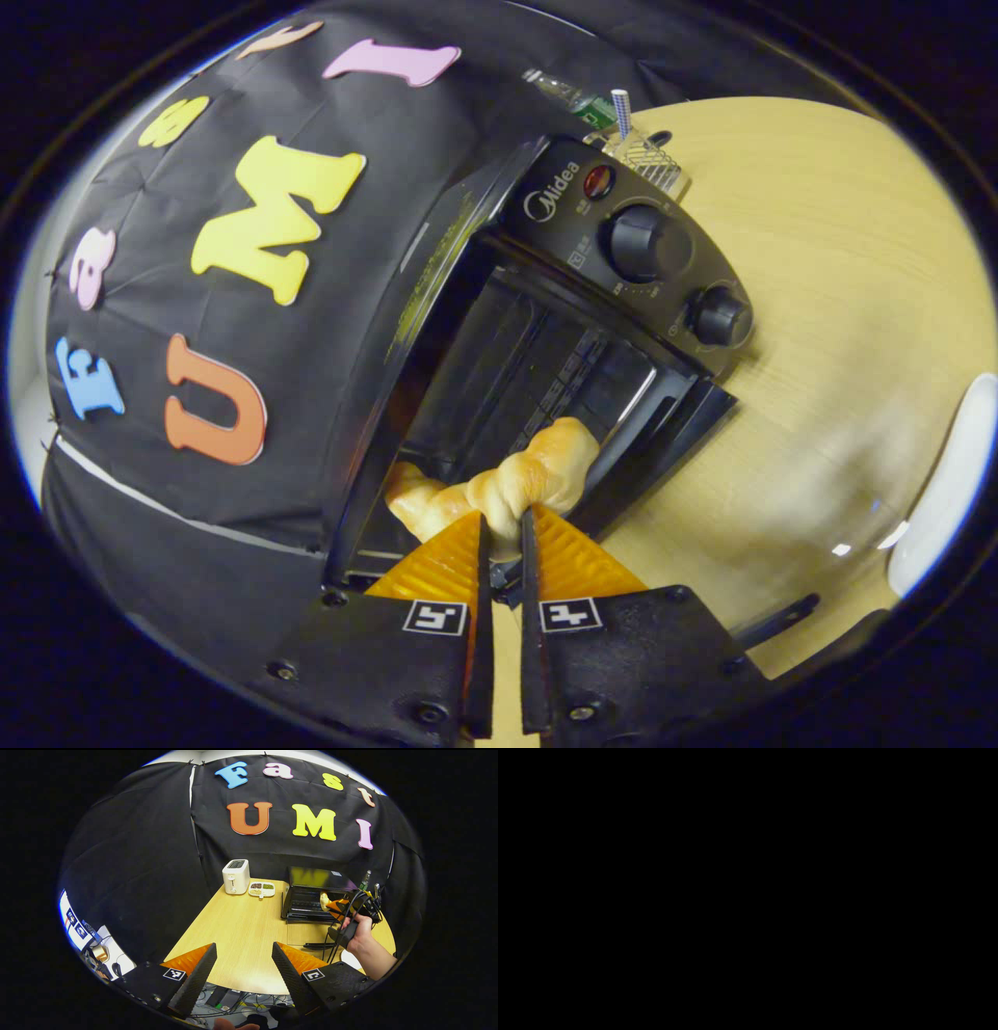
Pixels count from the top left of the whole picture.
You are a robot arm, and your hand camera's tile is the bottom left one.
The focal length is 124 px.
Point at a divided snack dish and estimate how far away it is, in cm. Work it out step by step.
Position in the image: (261, 889)
Edges: (248, 890), (275, 890)
Apparent span = 275 - 248 = 27 px
Real span ≈ 15.5 cm
Depth = focal length · real span / apparent span = 124 · 15.5 / 27 = 71.2 cm
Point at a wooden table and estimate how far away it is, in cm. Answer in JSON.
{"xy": [241, 925], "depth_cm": 48.0}
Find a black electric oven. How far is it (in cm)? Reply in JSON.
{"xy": [317, 884], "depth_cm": 40.0}
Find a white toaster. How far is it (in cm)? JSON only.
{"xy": [236, 876], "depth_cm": 59.8}
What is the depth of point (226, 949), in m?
0.380
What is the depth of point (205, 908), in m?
0.566
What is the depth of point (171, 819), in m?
0.506
